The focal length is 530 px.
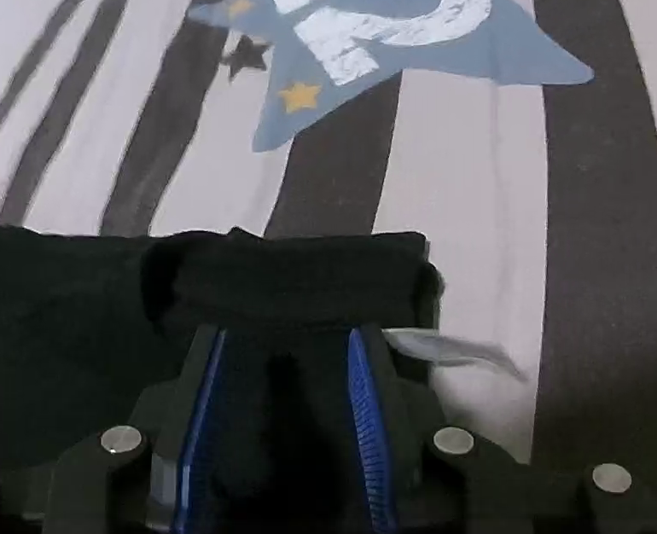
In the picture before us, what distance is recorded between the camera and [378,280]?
6.01 inches

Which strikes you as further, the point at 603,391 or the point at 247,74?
the point at 247,74

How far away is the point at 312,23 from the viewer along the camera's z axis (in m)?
0.233

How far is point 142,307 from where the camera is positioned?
0.175 m

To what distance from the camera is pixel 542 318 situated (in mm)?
139

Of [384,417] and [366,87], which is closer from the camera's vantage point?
[384,417]

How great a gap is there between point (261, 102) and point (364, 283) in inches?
4.30

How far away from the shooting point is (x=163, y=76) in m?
0.261

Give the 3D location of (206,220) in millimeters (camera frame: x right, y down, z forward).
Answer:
(-48, -18, 201)

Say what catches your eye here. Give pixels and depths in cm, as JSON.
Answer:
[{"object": "black garment", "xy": [84, 294], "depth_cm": 19.0}, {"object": "white tag", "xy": [450, 350], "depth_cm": 14.5}]

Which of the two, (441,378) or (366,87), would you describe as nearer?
(441,378)

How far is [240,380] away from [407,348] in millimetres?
51

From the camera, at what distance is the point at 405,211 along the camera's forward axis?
0.558 feet

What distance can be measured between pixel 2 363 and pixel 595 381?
229mm

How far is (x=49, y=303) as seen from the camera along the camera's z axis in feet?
0.658

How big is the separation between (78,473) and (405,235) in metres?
0.112

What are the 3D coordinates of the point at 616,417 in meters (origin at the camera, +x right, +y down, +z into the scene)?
(0.075, 0.041, 0.119)

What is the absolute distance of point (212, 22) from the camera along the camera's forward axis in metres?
0.267
